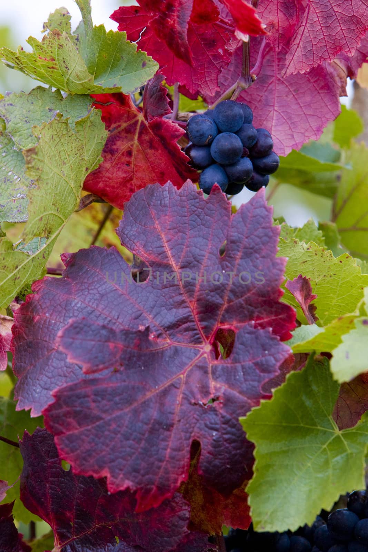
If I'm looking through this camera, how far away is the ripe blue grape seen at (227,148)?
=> about 347 millimeters
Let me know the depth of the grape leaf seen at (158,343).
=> about 309 millimeters
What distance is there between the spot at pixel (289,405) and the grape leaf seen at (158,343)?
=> about 55 millimeters
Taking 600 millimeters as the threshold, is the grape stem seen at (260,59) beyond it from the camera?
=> no
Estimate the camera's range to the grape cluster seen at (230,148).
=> about 348 millimeters
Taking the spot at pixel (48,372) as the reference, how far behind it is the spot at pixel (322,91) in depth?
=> about 72 millimeters
